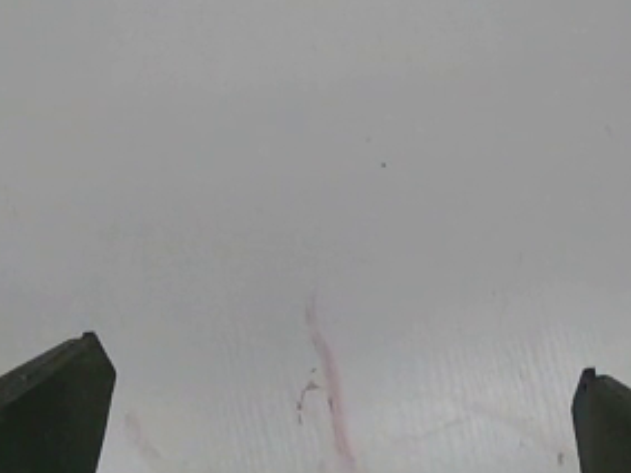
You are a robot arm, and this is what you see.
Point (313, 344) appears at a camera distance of 42 centimetres.
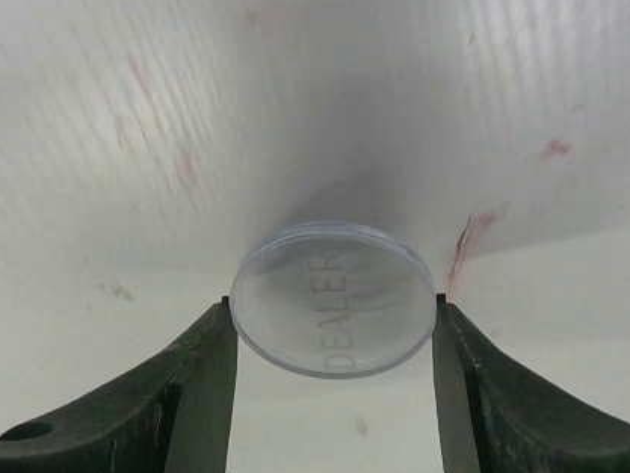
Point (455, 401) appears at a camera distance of 11 centimetres.
